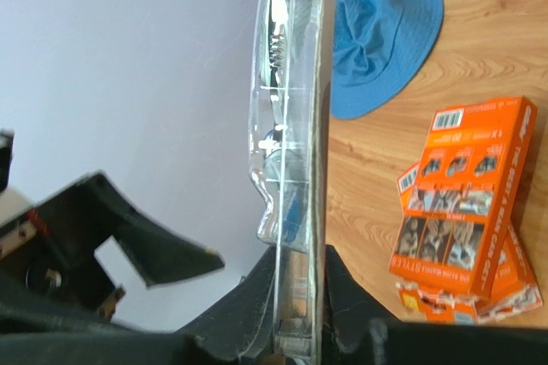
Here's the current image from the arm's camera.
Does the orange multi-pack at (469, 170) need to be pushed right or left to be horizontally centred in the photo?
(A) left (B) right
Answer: (A) left
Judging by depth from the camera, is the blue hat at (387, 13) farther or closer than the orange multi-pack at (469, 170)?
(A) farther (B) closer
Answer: (A) farther
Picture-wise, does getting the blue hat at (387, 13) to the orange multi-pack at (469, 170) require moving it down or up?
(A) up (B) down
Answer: (B) down
